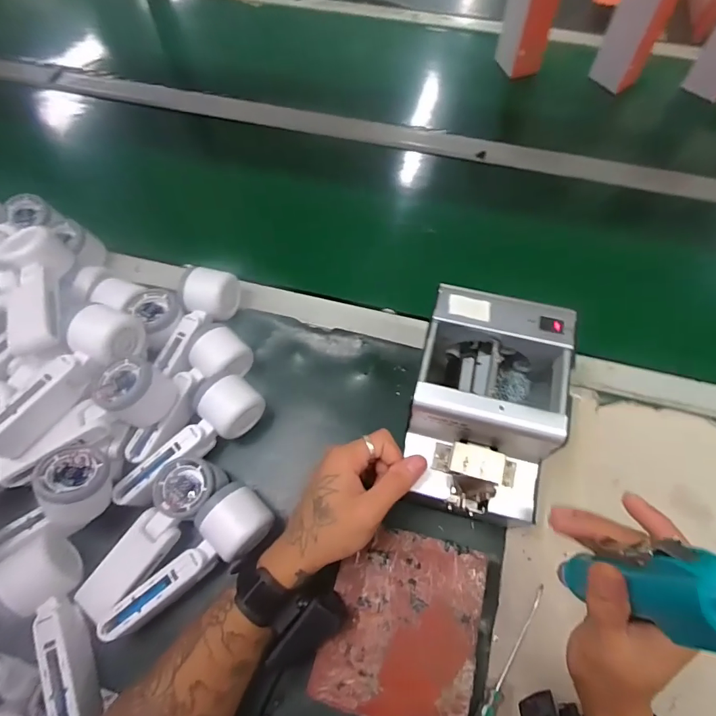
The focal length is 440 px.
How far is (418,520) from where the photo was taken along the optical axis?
0.44m

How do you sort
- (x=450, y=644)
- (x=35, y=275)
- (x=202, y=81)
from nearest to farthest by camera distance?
(x=450, y=644) → (x=35, y=275) → (x=202, y=81)

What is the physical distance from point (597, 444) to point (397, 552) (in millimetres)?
250

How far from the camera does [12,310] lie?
0.45 m

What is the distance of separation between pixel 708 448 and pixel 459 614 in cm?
32.4

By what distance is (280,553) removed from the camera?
14.50 inches

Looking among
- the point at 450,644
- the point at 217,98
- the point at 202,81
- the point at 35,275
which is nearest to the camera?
the point at 450,644

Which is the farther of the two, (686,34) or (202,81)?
(202,81)

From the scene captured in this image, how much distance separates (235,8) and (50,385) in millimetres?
878

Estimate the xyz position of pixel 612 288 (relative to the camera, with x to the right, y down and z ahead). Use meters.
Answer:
(0.482, -0.132, 0.803)

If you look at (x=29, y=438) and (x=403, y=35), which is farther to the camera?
(x=403, y=35)

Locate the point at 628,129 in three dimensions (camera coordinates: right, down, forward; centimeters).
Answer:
(51.1, -43.0, 79.7)

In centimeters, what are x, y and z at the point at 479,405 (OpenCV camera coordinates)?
(9.8, 3.9, 34.7)

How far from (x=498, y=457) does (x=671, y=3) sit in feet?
2.38

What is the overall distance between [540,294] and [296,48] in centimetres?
71.8

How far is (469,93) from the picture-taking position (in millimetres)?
862

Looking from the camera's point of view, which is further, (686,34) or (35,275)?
(686,34)

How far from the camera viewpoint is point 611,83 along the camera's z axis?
714 millimetres

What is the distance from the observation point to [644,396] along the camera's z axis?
480 mm

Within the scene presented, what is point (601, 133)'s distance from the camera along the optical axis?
2.687 ft

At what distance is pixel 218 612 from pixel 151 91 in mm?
768

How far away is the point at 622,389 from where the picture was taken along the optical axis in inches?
19.56

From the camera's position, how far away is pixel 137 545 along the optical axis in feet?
1.39
